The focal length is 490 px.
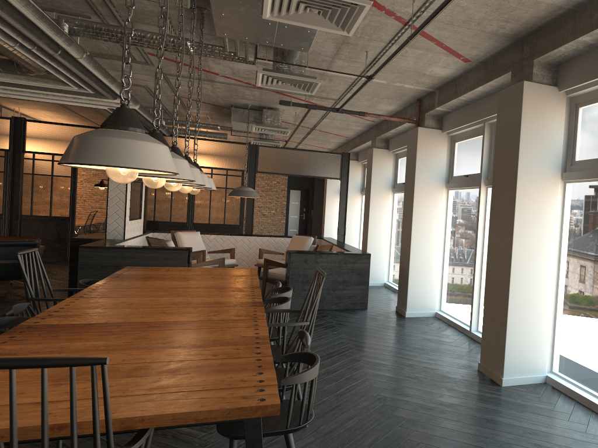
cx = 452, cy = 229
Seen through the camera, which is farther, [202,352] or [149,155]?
[202,352]

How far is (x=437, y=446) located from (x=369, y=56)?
3.91 metres

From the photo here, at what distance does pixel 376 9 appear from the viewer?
395 centimetres

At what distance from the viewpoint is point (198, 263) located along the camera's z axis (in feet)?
22.6

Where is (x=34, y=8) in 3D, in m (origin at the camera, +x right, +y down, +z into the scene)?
(-2.96, -1.56, 3.43)

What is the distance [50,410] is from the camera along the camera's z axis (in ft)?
4.91

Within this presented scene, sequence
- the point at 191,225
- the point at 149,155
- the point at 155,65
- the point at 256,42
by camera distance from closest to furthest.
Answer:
the point at 149,155
the point at 256,42
the point at 155,65
the point at 191,225

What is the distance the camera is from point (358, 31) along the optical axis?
445cm

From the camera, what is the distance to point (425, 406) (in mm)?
3708

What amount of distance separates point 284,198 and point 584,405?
43.0ft

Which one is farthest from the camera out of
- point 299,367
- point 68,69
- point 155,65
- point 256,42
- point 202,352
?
point 155,65

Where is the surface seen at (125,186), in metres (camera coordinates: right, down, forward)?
(-4.69, -0.61, 6.94)

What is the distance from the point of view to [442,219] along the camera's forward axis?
7.02m

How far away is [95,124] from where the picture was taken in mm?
11595

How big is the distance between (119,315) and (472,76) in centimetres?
405

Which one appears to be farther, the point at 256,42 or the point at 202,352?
the point at 256,42

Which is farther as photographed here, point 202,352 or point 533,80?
point 533,80

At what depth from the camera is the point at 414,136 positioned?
6872mm

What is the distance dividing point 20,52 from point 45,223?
673 cm

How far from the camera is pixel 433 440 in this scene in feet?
10.4

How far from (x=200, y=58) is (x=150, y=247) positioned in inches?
122

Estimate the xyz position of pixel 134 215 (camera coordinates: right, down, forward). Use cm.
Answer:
(-493, -21, 750)

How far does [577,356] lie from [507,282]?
0.87 meters
